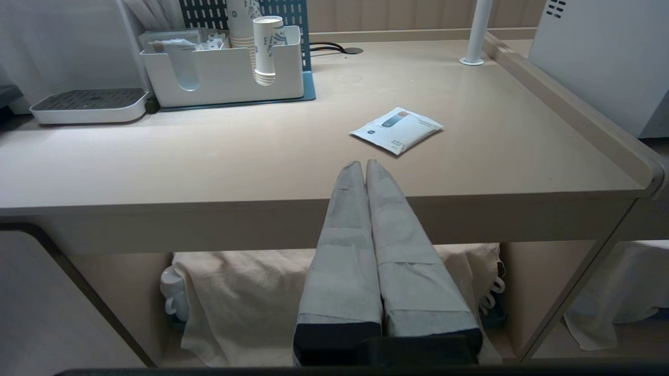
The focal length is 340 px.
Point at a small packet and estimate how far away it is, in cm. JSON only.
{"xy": [403, 127], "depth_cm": 55.7}
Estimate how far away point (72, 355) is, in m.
0.69
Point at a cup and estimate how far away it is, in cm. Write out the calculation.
Position in the image: (268, 25)
Edge pixels: (255, 46), (286, 44)
Apparent span = sqrt((286 - 255)^2 + (46 - 44)^2) = 31 px
Real span ≈ 5.7 cm
Distance = focal length * real span / apparent span = 340 * 5.7 / 31 = 62.5 cm
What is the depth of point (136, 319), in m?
0.68
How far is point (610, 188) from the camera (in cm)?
43.5
